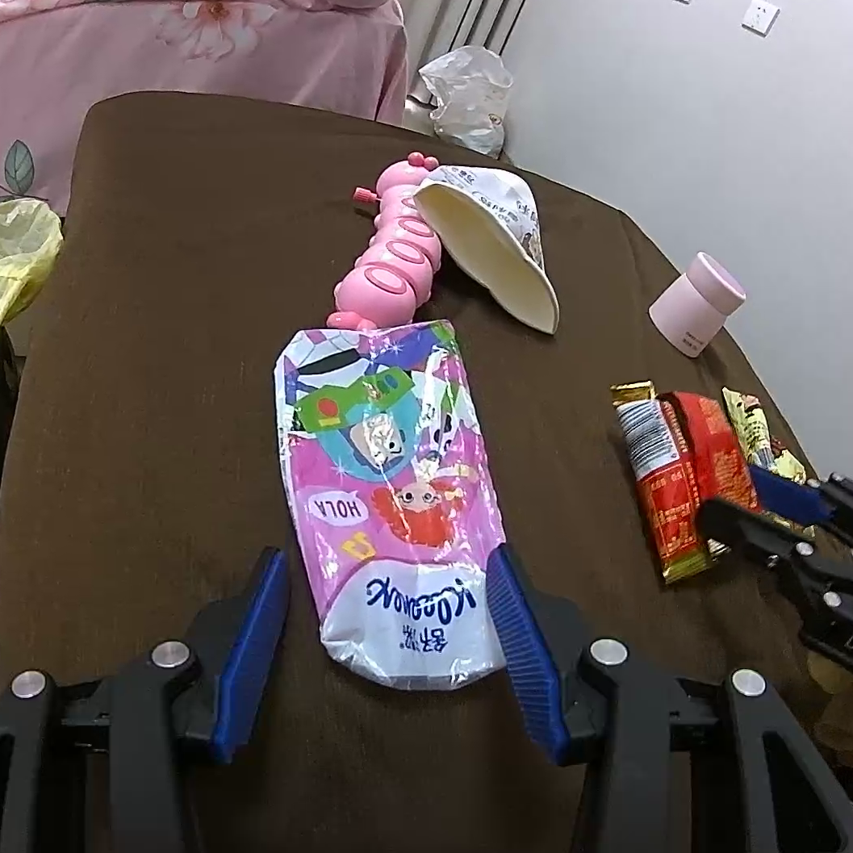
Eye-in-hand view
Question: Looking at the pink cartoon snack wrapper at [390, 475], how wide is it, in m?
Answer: Somewhere near 0.057 meters.

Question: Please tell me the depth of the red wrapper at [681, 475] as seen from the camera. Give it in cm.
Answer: Around 17.7 centimeters.

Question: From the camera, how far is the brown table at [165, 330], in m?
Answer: I'd say 0.160 meters.

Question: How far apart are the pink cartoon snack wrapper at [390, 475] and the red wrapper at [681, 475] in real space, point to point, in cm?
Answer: That's roughly 12.8 centimeters.

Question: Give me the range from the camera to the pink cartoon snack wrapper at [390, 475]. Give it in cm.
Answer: Roughly 13.3 centimeters.

